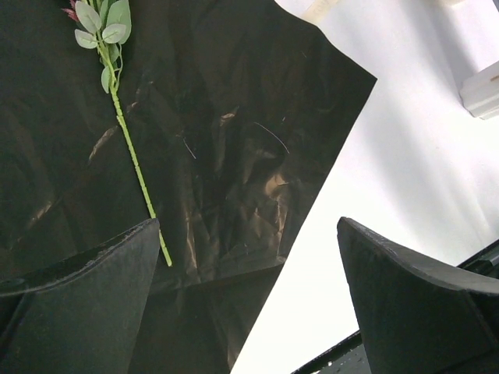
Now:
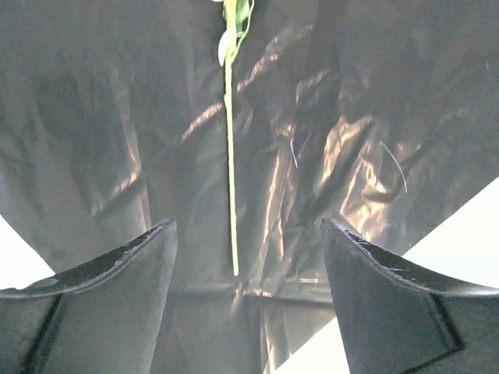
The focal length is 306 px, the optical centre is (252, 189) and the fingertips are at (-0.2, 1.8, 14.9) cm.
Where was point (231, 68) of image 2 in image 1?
[117, 96]
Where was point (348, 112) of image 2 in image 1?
[220, 108]
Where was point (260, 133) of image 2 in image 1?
[155, 140]
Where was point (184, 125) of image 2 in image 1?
[88, 148]
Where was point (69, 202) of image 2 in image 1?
out of view
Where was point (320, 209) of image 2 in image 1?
[226, 186]
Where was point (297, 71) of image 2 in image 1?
[171, 88]
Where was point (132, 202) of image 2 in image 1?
[52, 228]
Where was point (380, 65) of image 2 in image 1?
[232, 72]
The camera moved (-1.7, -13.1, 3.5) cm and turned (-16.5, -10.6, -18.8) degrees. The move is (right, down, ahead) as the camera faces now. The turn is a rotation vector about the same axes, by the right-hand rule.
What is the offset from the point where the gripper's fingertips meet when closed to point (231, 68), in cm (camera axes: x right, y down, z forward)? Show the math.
Match in image 1: (117, 96)
Lens distortion: small
With the camera's turn undone = (117, 96) rotated by (16.5, 10.6, 18.8) degrees = (219, -38)
Disparity in y = -38 − 68 = -106 px
Pixels from centre = -38 − 189 = -227 px
Depth = (focal length × move down − pixels from centre × move ahead) / disparity = (306 × (-13.1) − (-227) × 3.5) / (-106) = (-4008.6 − (-794.5)) / (-106) = -3214.1 / (-106) = 30.3 cm
Right of the camera = (x − centre x) × depth / focal length = (231 − 252) × 30.3 / 306 = -2.1 cm
Down from the camera = (y − centre y) × depth / focal length = (68 − 189) × 30.3 / 306 = -12.0 cm
Offset = (right, down, depth) − fingertips = (-2.1, -12.0, 30.3) − (-0.2, 1.8, 14.9) = (-1.9, -13.8, 15.4) cm
Between the fingers? no
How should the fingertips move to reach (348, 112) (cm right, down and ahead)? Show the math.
Match in image 1: (220, 108)
Lens distortion: small
With the camera's turn undone = (220, 108) rotated by (16.5, 10.6, 18.8) degrees = (323, 6)
Disparity in y = 6 − 112 = -106 px
Pixels from centre = 6 − 189 = -183 px
Depth = (focal length × move down − pixels from centre × move ahead) / disparity = (306 × (-13.1) − (-183) × 3.5) / (-106) = (-4008.6 − (-640.5)) / (-106) = -3368.1 / (-106) = 31.8 cm
Right of the camera = (x − centre x) × depth / focal length = (348 − 252) × 31.8 / 306 = 10.0 cm
Down from the camera = (y − centre y) × depth / focal length = (112 − 189) × 31.8 / 306 = -8.0 cm
Offset = (right, down, depth) − fingertips = (10.0, -8.0, 31.8) − (-0.2, 1.8, 14.9) = (10.2, -9.8, 16.9) cm
Between the fingers? no
